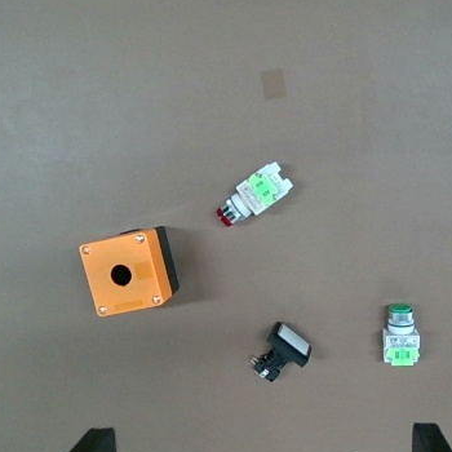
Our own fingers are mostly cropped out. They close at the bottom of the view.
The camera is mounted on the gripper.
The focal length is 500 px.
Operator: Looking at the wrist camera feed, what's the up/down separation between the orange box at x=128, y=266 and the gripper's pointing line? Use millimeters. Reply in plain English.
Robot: Around 13 millimetres up, I think.
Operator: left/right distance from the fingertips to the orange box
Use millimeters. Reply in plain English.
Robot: Something like 162 millimetres left.
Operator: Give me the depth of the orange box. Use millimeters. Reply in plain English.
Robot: It's 500 millimetres away.
